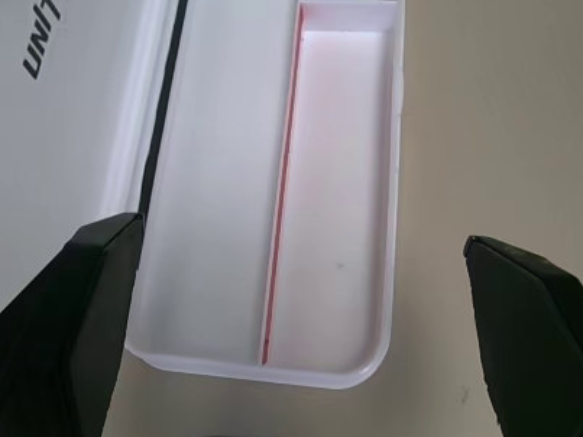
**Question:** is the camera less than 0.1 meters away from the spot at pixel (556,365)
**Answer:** yes

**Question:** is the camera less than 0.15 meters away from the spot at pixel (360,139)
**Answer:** no

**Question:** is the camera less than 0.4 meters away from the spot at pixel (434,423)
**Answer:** yes

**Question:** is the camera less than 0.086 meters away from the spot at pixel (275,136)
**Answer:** no

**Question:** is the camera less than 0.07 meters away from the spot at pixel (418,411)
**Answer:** no

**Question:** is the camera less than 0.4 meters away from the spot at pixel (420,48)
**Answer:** yes

